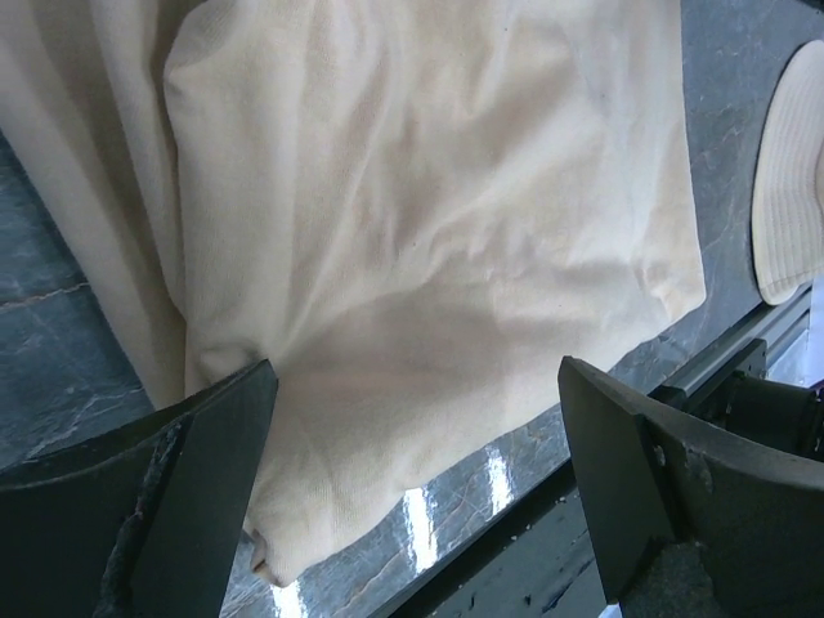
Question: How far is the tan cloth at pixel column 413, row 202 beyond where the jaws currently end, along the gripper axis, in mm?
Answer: about 51 millimeters

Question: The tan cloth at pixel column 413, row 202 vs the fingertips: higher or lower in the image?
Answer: higher

